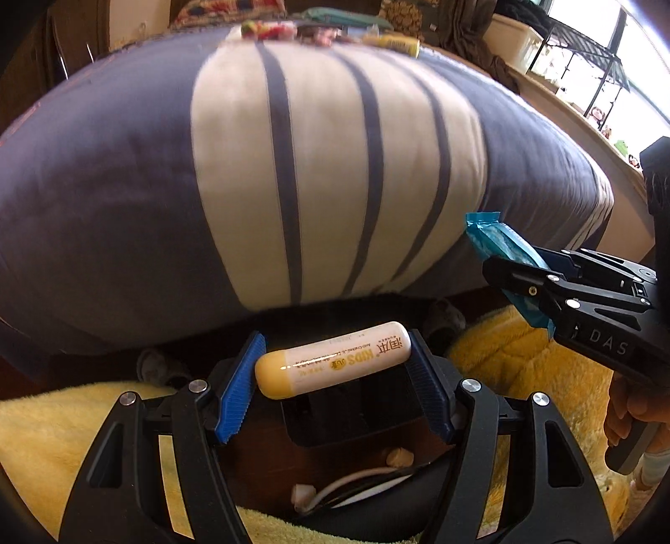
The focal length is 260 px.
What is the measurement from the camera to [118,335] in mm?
183

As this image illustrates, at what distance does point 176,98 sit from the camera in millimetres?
98

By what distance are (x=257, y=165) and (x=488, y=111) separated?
0.20 meters

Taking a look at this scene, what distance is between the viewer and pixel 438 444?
0.43 metres

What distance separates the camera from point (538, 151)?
186mm

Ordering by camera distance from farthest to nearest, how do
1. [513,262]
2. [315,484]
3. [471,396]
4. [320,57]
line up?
[315,484], [320,57], [513,262], [471,396]

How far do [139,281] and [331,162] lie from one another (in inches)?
5.77

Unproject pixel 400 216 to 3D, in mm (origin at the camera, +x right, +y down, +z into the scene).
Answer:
(45, -37, 172)

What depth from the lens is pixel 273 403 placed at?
1.456ft

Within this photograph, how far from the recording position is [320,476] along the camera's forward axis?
37.5cm

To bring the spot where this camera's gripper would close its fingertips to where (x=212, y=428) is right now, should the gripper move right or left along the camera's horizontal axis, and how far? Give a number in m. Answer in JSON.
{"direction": "left", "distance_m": 0.033}

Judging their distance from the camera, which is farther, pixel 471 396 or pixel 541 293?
pixel 541 293

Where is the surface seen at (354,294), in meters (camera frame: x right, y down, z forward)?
(0.020, 0.027, 0.279)

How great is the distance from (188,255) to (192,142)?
68mm

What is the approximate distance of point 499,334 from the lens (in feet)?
1.15

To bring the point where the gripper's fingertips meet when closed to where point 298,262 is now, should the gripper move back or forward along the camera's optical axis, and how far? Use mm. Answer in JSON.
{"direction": "forward", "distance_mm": 47}

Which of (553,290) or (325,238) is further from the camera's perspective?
(325,238)

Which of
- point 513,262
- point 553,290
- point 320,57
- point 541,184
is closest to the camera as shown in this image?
point 553,290

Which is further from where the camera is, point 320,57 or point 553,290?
point 320,57

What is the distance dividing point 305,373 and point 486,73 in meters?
1.43

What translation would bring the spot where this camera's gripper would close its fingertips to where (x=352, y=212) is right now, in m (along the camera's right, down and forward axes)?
(0.011, -0.070, 0.026)

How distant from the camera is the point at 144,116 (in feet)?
0.30

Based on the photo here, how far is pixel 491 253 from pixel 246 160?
5.93 inches

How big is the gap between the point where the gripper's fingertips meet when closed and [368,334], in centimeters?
3.1

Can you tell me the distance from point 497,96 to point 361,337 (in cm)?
30.9

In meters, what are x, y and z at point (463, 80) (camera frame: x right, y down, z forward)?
(0.140, -0.208, 0.199)

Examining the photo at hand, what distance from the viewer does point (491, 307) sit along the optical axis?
0.58 meters
